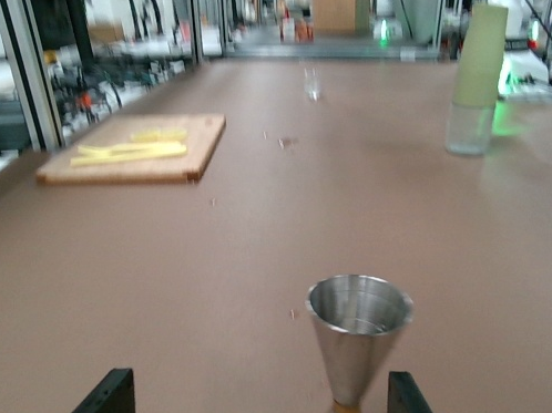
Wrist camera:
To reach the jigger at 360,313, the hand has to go right.
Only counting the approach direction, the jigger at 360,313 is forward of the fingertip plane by 0.081 m.
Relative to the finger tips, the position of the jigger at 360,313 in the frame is higher.
